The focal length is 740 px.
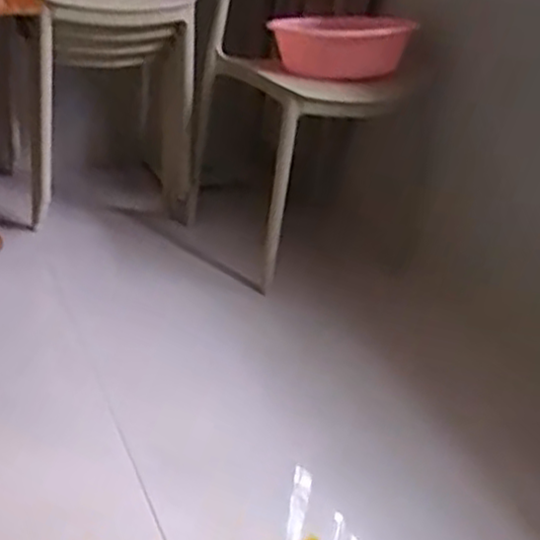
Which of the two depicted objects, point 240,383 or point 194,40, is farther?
point 240,383

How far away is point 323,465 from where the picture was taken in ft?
5.299

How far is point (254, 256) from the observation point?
5.073ft

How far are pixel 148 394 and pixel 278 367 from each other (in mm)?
290

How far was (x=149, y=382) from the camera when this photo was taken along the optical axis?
161.9 cm

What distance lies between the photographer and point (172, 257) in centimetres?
165.7

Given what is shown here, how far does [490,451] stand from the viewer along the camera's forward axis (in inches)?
63.40

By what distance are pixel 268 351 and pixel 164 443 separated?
0.305 m

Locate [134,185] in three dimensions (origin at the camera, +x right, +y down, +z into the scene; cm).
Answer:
(-32.6, -20.5, 178.3)

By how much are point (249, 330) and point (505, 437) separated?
59.2cm

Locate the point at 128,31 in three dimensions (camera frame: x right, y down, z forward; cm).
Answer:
(-28.6, -48.3, 149.9)

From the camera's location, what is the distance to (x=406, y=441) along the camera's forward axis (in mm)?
1545

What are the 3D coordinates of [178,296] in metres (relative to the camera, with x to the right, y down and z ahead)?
(-0.205, 0.060, 1.649)

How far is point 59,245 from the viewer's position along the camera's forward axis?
163.3 centimetres

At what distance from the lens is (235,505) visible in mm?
1618

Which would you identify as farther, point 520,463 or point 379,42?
point 520,463

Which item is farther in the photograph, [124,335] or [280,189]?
[124,335]

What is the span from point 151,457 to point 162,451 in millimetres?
27

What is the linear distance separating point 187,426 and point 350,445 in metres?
0.357

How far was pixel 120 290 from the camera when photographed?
164.9 cm

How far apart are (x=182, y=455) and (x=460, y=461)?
23.09 inches
